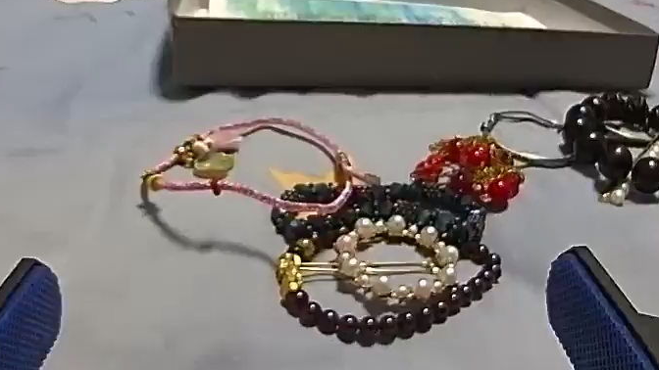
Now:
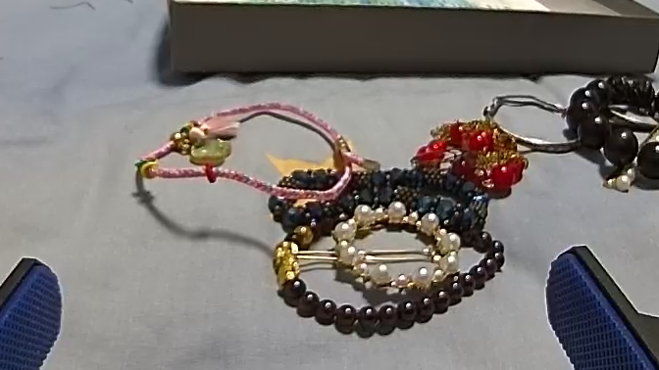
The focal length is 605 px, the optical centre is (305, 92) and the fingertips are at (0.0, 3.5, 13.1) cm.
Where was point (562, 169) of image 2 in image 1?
[558, 184]
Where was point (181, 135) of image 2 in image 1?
[185, 148]
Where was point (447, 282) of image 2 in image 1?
[446, 293]
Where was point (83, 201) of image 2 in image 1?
[91, 212]
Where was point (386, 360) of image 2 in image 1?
[388, 369]
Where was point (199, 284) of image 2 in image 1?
[205, 294]
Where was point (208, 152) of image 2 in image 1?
[212, 165]
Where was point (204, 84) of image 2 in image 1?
[206, 98]
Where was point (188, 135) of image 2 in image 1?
[192, 149]
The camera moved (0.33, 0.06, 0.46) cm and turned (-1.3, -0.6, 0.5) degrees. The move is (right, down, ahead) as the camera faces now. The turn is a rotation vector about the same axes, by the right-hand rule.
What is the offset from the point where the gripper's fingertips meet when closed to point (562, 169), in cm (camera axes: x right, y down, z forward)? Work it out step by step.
In image 1: (558, 184)
Lens distortion: too large to triangulate
Depth by eye ≈ 21.9 cm
Right of the camera ≈ 10.0 cm
Down from the camera ≈ 3.0 cm
Offset = (right, down, depth) − fingertips = (10.0, 3.0, 21.9) − (0.0, 3.5, 13.1) = (10.0, -0.5, 8.8) cm
Between the fingers? no
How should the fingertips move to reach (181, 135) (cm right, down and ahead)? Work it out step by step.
In image 1: (185, 148)
Lens distortion: small
Without the rotation = (185, 148) rotated by (1.3, 0.6, -0.5) degrees = (192, 135)
Parallax in x = 192 − 181 = 11 px
Pixels from centre = 192 − 305 = -113 px
Depth = (focal length × move right − pixels from centre × move ahead) / parallax = (605 × 0.33 − (-113) × 0.46) / 11 = (199.65 − (-51.98)) / 11 = 251.63 / 11 = 22.9 cm
Right of the camera = (x − centre x) × depth / focal length = (181 − 305) × 22.9 / 605 = -4.7 cm
Down from the camera = (y − centre y) × depth / focal length = (135 − 92) × 22.9 / 605 = 1.6 cm
Offset = (right, down, depth) − fingertips = (-4.7, 1.6, 22.9) − (0.0, 3.5, 13.1) = (-4.7, -1.9, 9.8) cm
Between the fingers? no
